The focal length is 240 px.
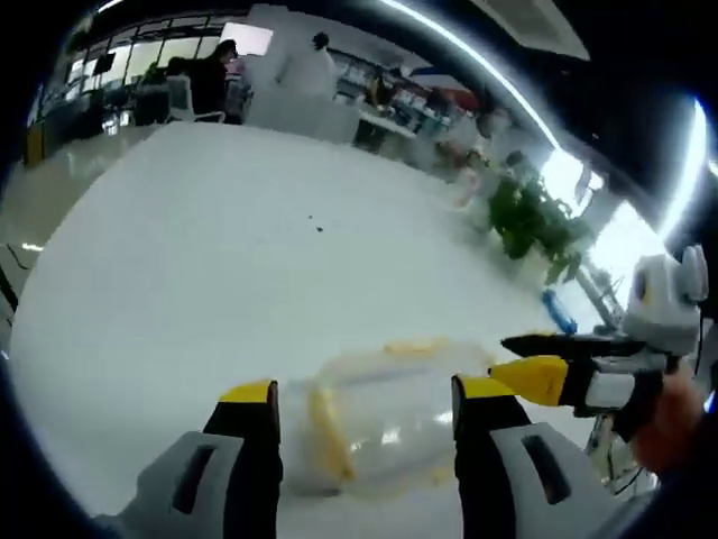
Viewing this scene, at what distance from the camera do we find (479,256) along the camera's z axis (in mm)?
580

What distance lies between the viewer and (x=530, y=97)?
111.02 inches

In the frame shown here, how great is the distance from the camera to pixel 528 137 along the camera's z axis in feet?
11.244

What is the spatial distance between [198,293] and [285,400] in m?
0.144

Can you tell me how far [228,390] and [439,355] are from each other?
0.248 m

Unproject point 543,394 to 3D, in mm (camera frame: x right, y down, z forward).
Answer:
(100, 70, 92)

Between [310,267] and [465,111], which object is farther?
[465,111]

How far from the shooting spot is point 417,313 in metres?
0.327

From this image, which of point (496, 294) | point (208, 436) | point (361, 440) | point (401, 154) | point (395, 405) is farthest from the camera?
point (401, 154)

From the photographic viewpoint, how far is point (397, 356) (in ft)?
0.858

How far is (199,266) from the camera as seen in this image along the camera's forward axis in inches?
9.08

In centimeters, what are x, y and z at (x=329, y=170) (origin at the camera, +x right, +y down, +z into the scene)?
(-9.7, -26.4, 58.7)

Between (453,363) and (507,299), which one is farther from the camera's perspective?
(507,299)

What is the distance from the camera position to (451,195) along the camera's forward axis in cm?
81.9

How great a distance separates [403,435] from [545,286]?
2.579ft

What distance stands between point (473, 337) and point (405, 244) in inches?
8.46

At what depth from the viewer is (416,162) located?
2.868 m

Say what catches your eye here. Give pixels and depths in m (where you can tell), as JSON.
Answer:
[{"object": "yellow latch", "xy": [325, 432], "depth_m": 0.169}, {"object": "white tabletop", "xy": [224, 270], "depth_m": 0.245}, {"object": "clear plastic food container", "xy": [381, 421]}, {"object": "green potted plant", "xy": [533, 225], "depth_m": 0.496}]
